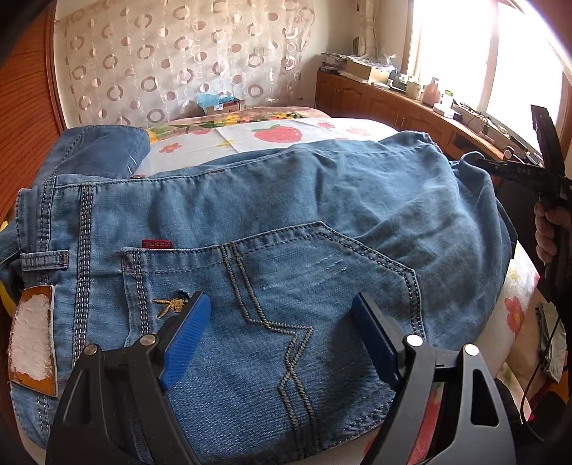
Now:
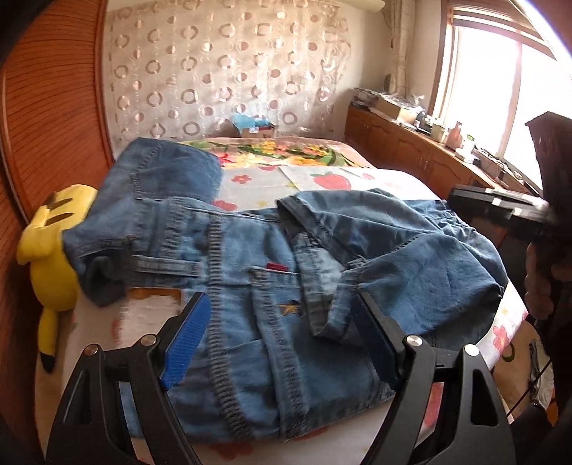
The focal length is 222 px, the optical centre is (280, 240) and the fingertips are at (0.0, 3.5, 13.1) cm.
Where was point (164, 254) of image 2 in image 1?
[39, 247]
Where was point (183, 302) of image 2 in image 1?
[53, 300]
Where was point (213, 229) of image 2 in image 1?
[84, 205]
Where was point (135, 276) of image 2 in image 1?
[24, 276]
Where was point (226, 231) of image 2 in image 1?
[98, 204]
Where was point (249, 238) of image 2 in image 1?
[130, 208]
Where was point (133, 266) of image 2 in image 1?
[21, 266]
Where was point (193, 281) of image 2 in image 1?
[63, 274]
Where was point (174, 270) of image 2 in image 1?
[45, 264]
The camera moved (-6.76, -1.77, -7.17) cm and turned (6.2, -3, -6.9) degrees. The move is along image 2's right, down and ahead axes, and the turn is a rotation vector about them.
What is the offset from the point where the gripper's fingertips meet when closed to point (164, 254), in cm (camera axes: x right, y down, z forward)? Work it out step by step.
Same point in image 1: (39, 247)
Lens distortion: too large to triangulate
Depth by eye ≈ 15.9 cm
Right of the camera ≈ -9.3 cm
Down from the camera ≈ 1.1 cm
Offset = (right, down, depth) - fingertips = (-9.3, 1.1, 15.9) - (0.0, 3.5, 13.1) = (-9.3, -2.4, 2.8) cm
Is that point where the fingertips would close? no
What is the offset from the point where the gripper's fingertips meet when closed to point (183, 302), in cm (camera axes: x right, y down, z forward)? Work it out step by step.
Same point in image 1: (53, 300)
Lens distortion: too large to triangulate
Depth by eye ≈ 15.0 cm
Right of the camera ≈ -7.3 cm
Down from the camera ≈ 4.6 cm
Offset = (right, down, depth) - fingertips = (-7.3, 4.6, 15.0) - (0.0, 3.5, 13.1) = (-7.3, 1.1, 1.9) cm
Is that point where the fingertips would close? no
